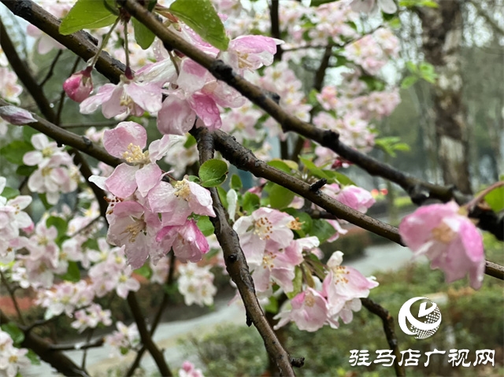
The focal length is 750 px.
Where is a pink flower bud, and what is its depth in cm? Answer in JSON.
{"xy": [79, 85], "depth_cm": 46.0}
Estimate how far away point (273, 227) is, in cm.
60.8
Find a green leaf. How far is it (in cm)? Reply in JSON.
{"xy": [142, 35], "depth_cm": 42.5}
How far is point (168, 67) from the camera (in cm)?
43.2
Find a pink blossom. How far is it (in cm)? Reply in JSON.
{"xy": [446, 241], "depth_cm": 34.1}
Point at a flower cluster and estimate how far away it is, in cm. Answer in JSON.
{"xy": [150, 201], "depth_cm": 44.6}
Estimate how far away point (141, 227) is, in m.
0.474
